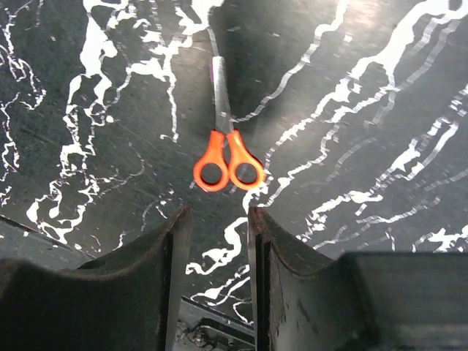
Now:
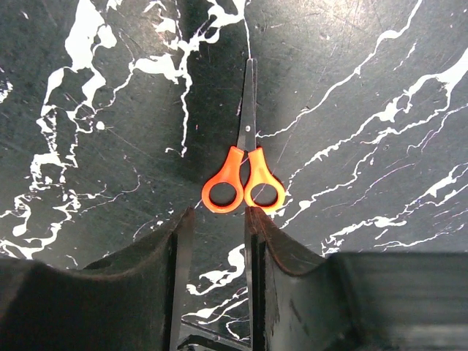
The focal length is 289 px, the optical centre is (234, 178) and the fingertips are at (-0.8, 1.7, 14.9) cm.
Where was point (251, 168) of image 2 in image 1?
[231, 149]
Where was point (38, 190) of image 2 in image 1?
[66, 176]
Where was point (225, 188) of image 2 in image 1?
[213, 168]
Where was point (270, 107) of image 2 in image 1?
[239, 95]
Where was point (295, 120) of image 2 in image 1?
[260, 104]
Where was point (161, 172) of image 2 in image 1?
[159, 156]
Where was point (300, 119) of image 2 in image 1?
[264, 103]
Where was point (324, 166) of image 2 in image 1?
[294, 145]
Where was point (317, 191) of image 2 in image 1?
[292, 167]
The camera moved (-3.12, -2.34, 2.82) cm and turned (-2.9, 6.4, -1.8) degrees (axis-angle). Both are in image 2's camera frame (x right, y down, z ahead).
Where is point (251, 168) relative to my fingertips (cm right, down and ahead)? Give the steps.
Match in image 1: (231, 149)
Lens distortion: small
Without the rotation = (231, 149) rotated by (2.9, -6.4, 1.8) degrees = (200, 133)
Disparity in x = 200 − 251 = -51 px
Pixels from centre = 200 − 234 = -34 px
Depth = (focal length × move right − pixels from centre × move ahead) ÷ disparity = (289 × (-3.12) − (-34) × 2.82) ÷ (-51) = (-901.68 − (-95.88)) ÷ (-51) = -805.8 ÷ (-51) = 15.8 cm
Right of the camera = (x − centre x) × depth ÷ focal length = (251 − 234) × 15.8 ÷ 289 = 0.9 cm
Down from the camera = (y − centre y) × depth ÷ focal length = (168 − 178) × 15.8 ÷ 289 = -0.5 cm
Offset = (right, down, depth) − fingertips = (0.9, -0.5, 15.8) − (-0.8, 1.7, 14.9) = (1.7, -2.2, 0.9) cm
Between the fingers? no
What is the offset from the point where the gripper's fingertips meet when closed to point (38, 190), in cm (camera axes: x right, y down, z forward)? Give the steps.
Match in image 1: (66, 176)
Lens distortion: small
Without the rotation = (66, 176) rotated by (2.9, -6.4, 1.8) degrees = (20, 154)
Disparity in y = 154 − 190 = -36 px
Pixels from centre = 154 − 178 = -24 px
Depth = (focal length × move down − pixels from centre × move ahead) ÷ disparity = (289 × (-2.34) − (-24) × 2.82) ÷ (-36) = (-676.26 − (-67.68)) ÷ (-36) = -608.58 ÷ (-36) = 16.9 cm
Right of the camera = (x − centre x) × depth ÷ focal length = (38 − 234) × 16.9 ÷ 289 = -11.5 cm
Down from the camera = (y − centre y) × depth ÷ focal length = (190 − 178) × 16.9 ÷ 289 = 0.7 cm
Offset = (right, down, depth) − fingertips = (-11.5, 0.7, 16.9) − (-0.8, 1.7, 14.9) = (-10.7, -1.0, 2.0) cm
Between the fingers? no
